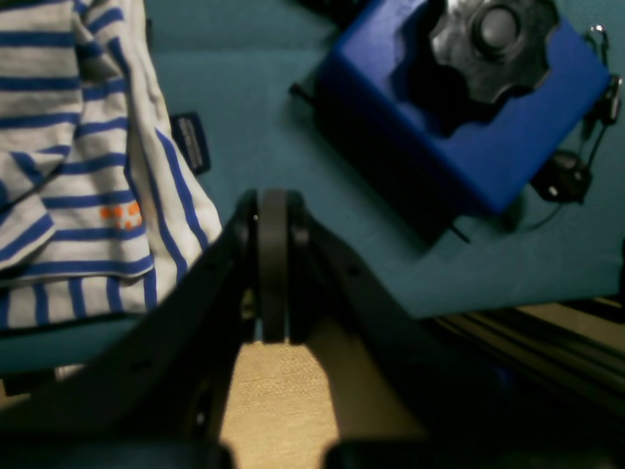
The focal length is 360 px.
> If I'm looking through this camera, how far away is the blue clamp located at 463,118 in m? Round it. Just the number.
0.18
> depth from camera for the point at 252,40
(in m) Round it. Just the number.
0.19
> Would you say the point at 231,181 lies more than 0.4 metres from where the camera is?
No.
